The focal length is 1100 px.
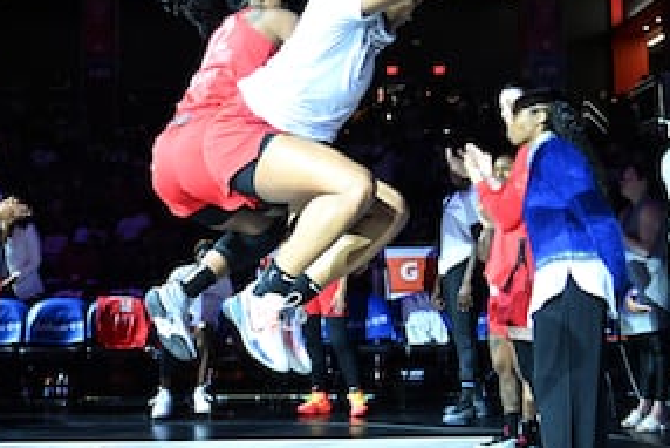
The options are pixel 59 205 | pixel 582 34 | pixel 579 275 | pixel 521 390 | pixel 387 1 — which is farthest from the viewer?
pixel 582 34

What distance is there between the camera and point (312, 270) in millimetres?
3427

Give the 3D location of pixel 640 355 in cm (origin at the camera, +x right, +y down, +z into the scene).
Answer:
(212, 91, 784)

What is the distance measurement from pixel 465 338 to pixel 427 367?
7.49ft

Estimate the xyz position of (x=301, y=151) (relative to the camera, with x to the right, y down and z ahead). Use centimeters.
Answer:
(-10, -21, 315)

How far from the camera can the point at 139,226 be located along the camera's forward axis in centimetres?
1098

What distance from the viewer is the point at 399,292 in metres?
9.17

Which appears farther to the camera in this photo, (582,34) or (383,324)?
(582,34)

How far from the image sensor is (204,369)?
28.0 ft

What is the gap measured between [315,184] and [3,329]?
6.43 m

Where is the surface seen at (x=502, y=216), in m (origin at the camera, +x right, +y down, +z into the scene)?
(0.82, -0.04, 5.49)

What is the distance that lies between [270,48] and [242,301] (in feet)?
2.66

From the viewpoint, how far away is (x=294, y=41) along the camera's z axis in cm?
317

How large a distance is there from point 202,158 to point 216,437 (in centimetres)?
434

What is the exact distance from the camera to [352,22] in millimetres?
3091

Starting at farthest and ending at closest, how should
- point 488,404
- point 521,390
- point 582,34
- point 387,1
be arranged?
point 582,34, point 488,404, point 521,390, point 387,1

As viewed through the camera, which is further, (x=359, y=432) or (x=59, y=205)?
(x=59, y=205)

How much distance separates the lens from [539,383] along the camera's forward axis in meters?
4.27

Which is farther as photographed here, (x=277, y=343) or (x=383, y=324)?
(x=383, y=324)

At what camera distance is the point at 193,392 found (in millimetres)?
9170

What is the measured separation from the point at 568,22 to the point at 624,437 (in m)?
18.7

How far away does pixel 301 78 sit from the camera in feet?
10.5

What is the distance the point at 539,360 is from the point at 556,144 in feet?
2.73
